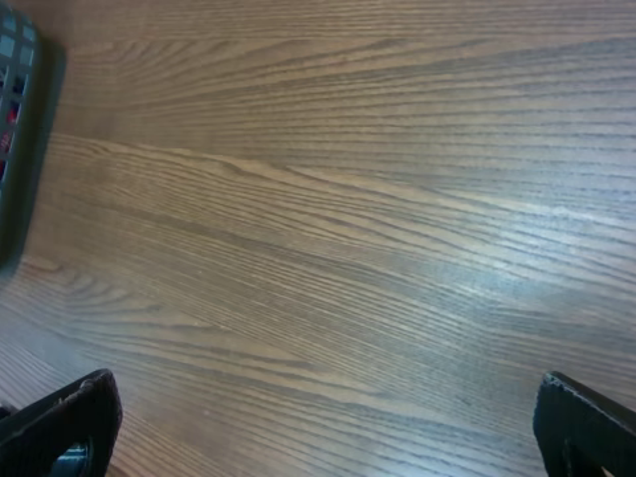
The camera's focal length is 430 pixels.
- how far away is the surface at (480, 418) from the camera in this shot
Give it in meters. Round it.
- The depth is 0.30 meters.
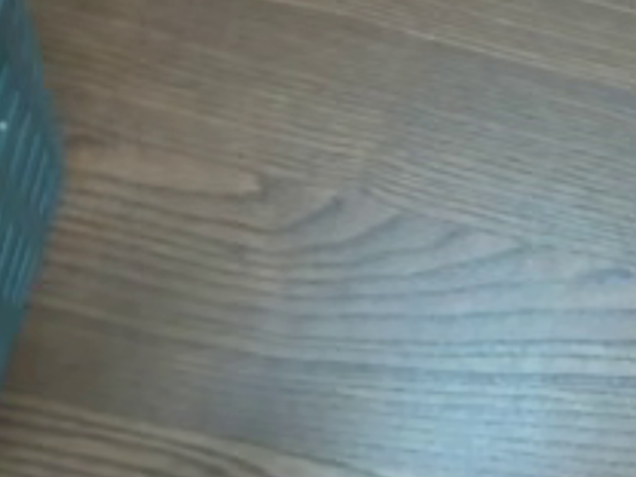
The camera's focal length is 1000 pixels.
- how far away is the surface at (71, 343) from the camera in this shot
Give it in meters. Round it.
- The depth is 0.46 meters.
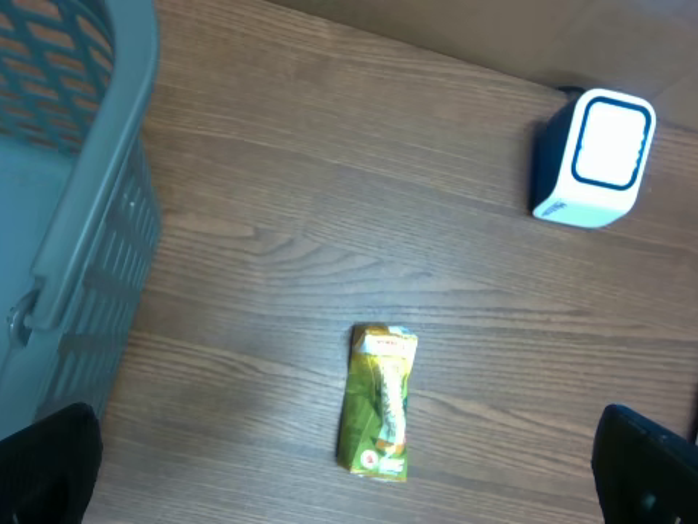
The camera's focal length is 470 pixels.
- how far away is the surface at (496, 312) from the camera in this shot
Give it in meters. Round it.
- The depth is 0.50 meters.
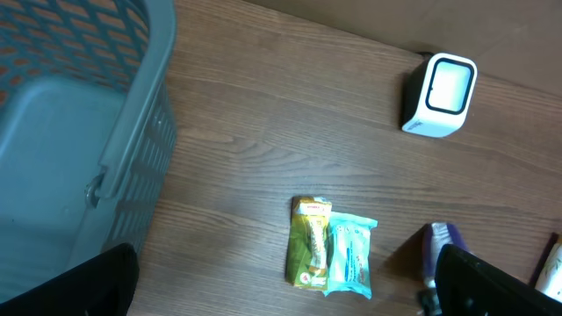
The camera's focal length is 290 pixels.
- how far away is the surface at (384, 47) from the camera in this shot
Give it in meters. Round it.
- The depth is 0.54 meters.
